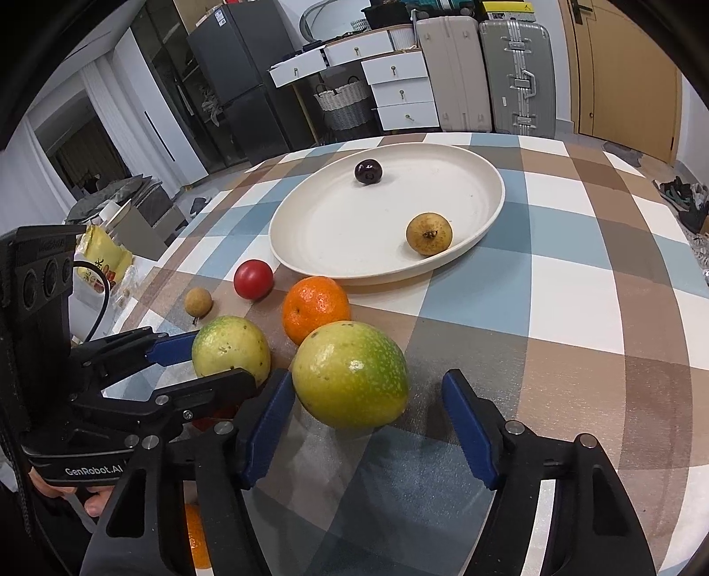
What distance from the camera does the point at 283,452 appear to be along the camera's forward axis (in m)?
0.13

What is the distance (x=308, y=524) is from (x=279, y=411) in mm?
68

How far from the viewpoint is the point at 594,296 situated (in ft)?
0.41

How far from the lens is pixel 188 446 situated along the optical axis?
0.07m

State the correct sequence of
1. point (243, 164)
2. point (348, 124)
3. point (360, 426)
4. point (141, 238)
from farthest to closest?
point (243, 164) > point (348, 124) > point (141, 238) > point (360, 426)

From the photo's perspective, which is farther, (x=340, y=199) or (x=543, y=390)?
(x=340, y=199)

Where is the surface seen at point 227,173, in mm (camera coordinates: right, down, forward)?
(-1418, -1354, 2240)

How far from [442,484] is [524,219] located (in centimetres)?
19.0

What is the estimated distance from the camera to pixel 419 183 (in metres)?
0.23

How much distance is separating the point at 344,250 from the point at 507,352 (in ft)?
0.46

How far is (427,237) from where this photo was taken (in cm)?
16.0

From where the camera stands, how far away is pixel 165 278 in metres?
0.30

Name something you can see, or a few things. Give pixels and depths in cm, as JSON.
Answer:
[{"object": "red fruit", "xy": [252, 279], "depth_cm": 18.8}, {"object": "brown longan", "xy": [429, 233], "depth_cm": 15.8}, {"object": "green-yellow fruit", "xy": [230, 348], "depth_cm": 12.5}, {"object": "dark plum", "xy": [368, 171], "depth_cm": 24.6}, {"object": "cream plate", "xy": [310, 252], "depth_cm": 21.6}]

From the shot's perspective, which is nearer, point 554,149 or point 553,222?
point 553,222

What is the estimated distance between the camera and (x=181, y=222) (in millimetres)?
1440

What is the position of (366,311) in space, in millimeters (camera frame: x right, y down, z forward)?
(0, 3, 169)

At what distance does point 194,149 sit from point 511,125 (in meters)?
2.81

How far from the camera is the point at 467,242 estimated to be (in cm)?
14.2
